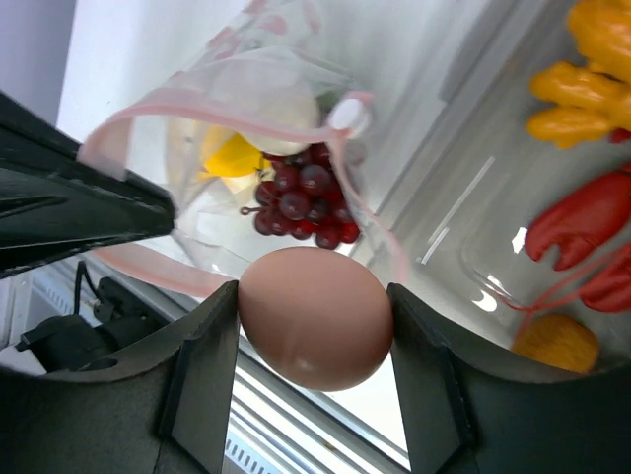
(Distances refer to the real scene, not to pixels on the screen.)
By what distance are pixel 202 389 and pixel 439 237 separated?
290mm

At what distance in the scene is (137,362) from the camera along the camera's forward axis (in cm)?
7.4

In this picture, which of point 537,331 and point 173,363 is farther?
point 537,331

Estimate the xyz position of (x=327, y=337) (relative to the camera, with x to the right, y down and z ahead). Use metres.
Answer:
(0.002, 0.029, 0.115)

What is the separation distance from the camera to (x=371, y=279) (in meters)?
0.13

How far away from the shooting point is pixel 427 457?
93 mm

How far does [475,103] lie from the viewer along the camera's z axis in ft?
0.80

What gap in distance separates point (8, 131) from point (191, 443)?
0.11 meters

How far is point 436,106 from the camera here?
13.09 inches

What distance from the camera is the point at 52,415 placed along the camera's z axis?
0.151 ft

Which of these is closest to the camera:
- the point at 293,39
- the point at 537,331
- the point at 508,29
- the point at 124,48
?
the point at 508,29

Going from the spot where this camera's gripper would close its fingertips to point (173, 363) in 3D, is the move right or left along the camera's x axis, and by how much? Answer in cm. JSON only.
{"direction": "left", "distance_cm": 2.8}

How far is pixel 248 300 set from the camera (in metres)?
0.13

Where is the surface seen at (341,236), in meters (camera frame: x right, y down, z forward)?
(0.016, -0.003, 0.276)

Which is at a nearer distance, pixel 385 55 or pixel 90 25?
pixel 385 55

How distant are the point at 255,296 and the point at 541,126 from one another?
26.5cm

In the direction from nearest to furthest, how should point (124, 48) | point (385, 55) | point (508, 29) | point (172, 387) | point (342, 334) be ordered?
point (172, 387) < point (342, 334) < point (508, 29) < point (385, 55) < point (124, 48)

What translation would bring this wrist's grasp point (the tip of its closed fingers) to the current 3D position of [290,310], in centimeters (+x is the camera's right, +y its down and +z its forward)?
(-0.7, 0.2, -3.0)

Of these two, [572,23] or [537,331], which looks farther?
[537,331]

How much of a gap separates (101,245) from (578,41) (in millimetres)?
295

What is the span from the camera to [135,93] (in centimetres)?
47.6

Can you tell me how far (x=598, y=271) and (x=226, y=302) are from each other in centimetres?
29.7

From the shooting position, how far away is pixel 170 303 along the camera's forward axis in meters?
0.51

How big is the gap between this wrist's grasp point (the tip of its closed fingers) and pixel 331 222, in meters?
0.13

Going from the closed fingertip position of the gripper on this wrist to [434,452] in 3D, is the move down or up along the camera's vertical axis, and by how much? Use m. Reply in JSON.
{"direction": "down", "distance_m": 0.029}

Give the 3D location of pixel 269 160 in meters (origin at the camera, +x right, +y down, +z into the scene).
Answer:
(-0.037, -0.060, 0.286)

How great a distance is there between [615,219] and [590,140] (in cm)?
5.9
